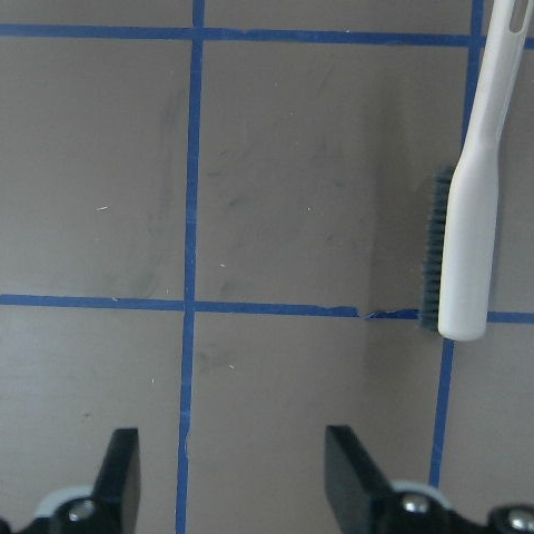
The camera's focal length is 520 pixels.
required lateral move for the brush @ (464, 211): Right.
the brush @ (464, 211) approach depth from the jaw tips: 9.8 inches.
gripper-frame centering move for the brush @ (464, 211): 7.7 inches right and 3.0 inches up.
